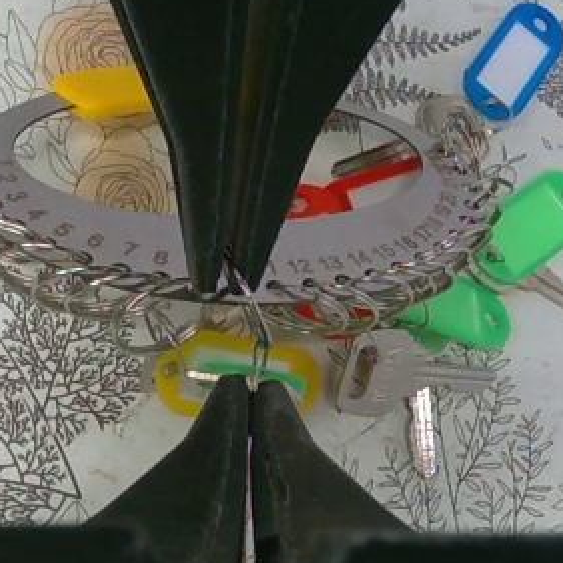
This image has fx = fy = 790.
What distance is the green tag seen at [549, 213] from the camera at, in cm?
about 23.6cm
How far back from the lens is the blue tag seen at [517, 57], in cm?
about 24.5cm
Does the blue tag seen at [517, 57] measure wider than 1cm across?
yes
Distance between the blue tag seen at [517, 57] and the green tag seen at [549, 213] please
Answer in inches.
about 2.0in
